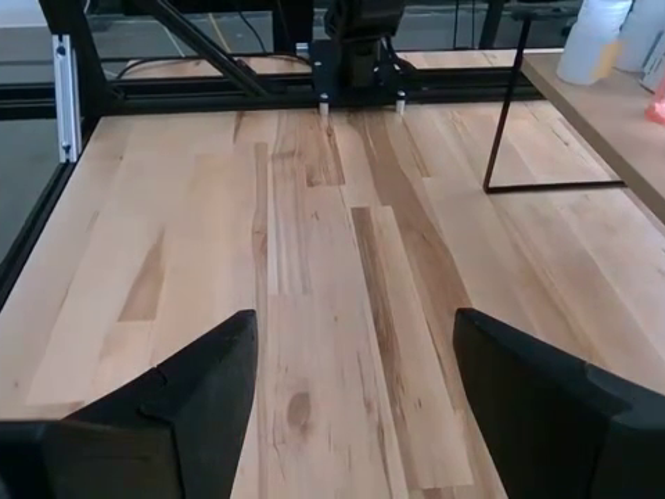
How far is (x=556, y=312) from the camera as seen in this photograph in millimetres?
382

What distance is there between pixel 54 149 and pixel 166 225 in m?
0.220

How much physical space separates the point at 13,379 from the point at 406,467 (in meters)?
0.291

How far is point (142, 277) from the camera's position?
0.396m

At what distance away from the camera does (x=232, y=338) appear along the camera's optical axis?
0.085 m

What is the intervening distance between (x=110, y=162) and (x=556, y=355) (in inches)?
21.57

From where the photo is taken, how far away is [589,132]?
322mm

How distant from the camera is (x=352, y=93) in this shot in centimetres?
60.7

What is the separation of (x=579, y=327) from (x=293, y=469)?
0.841 feet

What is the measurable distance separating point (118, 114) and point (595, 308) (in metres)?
0.602

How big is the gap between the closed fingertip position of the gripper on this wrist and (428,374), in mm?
249

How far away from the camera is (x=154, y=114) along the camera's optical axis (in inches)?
23.53

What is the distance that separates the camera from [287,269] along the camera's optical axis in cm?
41.0

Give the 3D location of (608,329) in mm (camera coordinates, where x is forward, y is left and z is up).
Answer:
(372, -227, -66)

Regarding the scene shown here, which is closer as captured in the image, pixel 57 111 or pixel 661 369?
pixel 661 369

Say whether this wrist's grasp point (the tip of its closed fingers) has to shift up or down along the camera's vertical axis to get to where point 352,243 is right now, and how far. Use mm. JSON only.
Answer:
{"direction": "up", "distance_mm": 25}

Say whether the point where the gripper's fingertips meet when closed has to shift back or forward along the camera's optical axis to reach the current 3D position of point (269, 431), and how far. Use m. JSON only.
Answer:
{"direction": "forward", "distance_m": 0.194}

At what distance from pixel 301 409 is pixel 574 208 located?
1.182ft

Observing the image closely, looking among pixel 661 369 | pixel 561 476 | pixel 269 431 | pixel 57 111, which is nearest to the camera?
pixel 561 476

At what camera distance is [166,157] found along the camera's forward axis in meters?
0.529

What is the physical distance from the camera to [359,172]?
51.6cm

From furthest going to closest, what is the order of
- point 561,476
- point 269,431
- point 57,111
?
point 57,111
point 269,431
point 561,476

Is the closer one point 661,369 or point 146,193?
point 661,369

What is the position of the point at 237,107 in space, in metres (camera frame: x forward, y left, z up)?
(0.609, 0.131, 0.194)

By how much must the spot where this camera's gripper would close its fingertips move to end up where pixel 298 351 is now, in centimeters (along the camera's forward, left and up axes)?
(23.9, 3.4, -6.1)

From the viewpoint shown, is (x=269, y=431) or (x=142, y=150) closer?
(x=269, y=431)

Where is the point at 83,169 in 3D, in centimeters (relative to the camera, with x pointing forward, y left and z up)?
(50.9, 29.0, 9.3)
